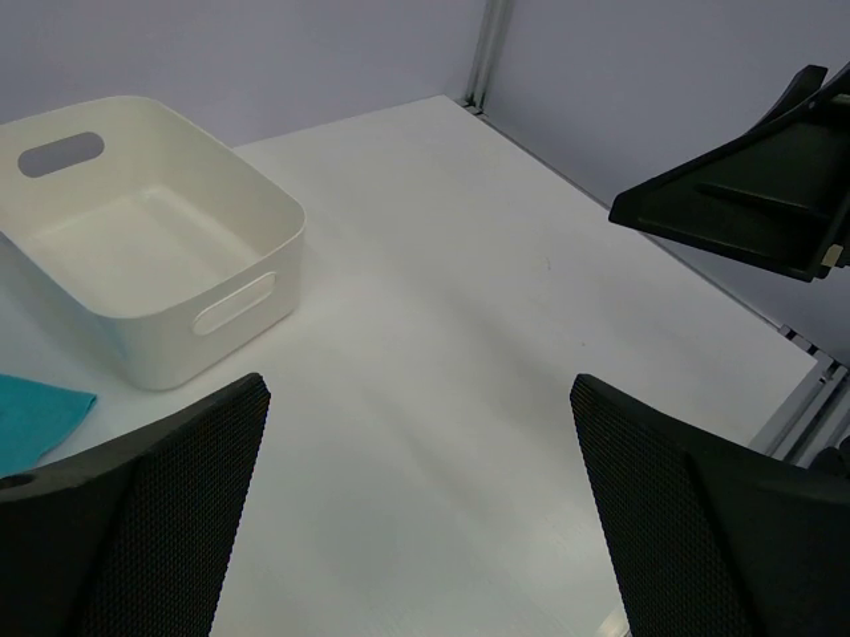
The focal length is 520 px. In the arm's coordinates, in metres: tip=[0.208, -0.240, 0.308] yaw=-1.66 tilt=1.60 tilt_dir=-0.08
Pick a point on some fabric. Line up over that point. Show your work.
Fabric: pixel (40, 414)
Spot straight below the gripper: (357, 626)
Gap right in the picture ≈ -0.277 m
Gap up in the picture ≈ 0.141 m
Picture right, in the arm's axes = (cos(yaw), sin(yaw)) = (cos(-1.66), sin(-1.66)) = (-0.089, -0.996)
Picture up, in the arm's axes = (-sin(yaw), cos(yaw)) = (0.996, -0.089)
Move = gap right × picture right + gap up × picture up = -0.277 × (-0.089, -0.996) + 0.141 × (0.996, -0.089) = (0.165, 0.263) m
Target = tip + move = (0.208, -0.240) + (0.165, 0.263) = (0.373, 0.023) m
Length of the move = √(0.165² + 0.263²) = 0.310 m
Lined up to begin with (within 0.02 m)? 0.310 ≥ 0.02, so no
